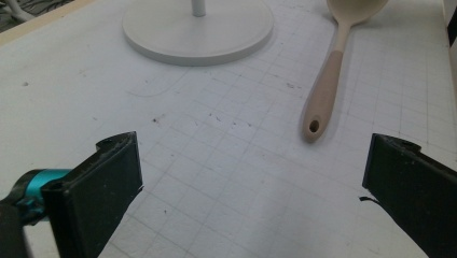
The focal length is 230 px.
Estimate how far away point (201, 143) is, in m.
0.205
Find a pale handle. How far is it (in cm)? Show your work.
Pixel: (321, 100)
Edge pixels: (311, 92), (334, 99)
Size in the image = √((334 − 311)² + (99 − 92)²) = 24 px
Physical size ≈ 2.2 cm
Depth = focal length × physical size ÷ size in the image = 230 × 2.2 ÷ 24 = 21.1 cm
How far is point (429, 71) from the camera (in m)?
0.284
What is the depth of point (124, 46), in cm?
29.8
